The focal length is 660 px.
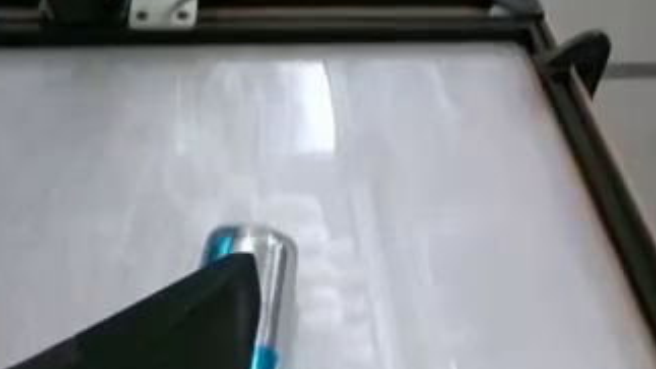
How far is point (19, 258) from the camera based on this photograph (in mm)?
414

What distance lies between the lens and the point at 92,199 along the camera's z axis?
44.4cm

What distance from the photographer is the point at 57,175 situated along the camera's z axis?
1.498 ft

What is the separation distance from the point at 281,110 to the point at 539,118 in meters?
0.200

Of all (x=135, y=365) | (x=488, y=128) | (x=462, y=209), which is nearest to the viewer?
(x=135, y=365)

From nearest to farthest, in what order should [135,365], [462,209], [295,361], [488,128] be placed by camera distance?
[135,365] < [295,361] < [462,209] < [488,128]

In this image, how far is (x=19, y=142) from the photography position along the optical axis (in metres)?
0.475

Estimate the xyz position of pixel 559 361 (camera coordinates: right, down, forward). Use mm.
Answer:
(135, 104, 367)

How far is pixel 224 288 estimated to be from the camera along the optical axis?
93 millimetres

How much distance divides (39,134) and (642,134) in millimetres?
1498

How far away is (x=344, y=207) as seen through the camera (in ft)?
1.447

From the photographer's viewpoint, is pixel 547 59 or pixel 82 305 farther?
pixel 547 59

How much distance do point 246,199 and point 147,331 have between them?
369 millimetres

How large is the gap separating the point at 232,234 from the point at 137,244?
0.088 metres

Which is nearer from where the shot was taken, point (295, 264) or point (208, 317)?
point (208, 317)

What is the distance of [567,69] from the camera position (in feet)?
1.666

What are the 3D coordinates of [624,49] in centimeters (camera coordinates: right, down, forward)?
(87.5, -40.0, 183.1)

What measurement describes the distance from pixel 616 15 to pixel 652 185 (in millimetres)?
733

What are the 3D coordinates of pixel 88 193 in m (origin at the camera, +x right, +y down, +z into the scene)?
(-0.150, 0.006, 0.447)

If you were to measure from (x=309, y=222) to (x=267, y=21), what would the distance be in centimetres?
19.5

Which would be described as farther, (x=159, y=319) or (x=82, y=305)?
(x=82, y=305)

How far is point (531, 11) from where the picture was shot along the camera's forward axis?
54.5cm

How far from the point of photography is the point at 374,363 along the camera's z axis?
1.212 ft
